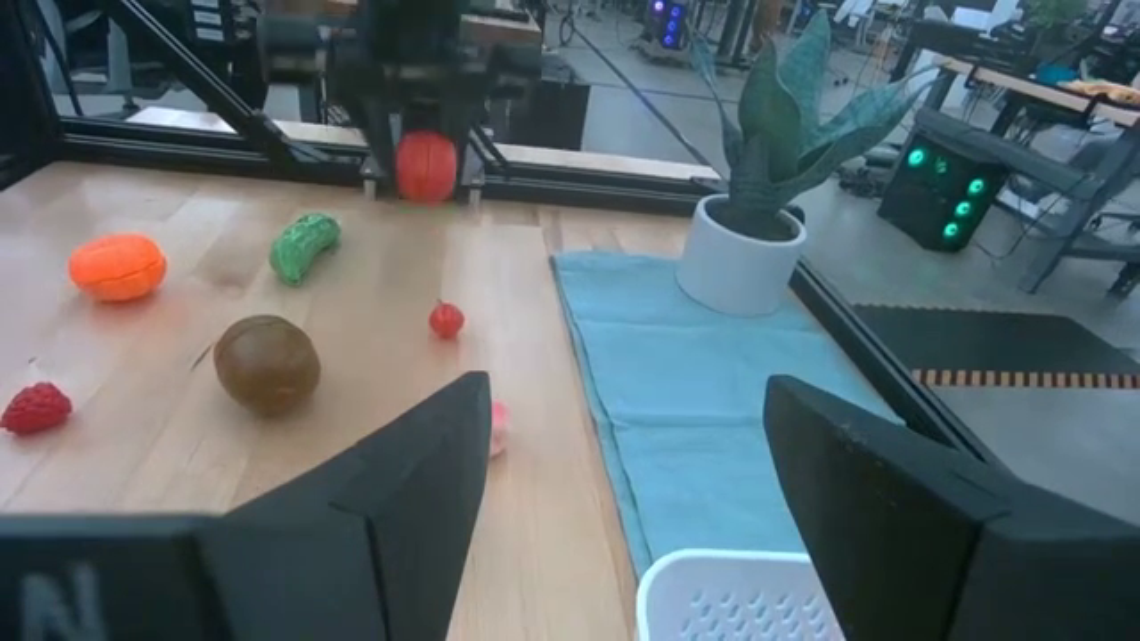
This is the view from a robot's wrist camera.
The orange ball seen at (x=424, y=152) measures 38 millimetres across.
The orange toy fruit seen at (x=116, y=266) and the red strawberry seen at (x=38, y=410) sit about 120 millimetres from each other.
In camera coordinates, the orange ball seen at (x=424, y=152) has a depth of 366 millimetres.
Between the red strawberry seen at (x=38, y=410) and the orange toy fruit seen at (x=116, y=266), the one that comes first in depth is the red strawberry.
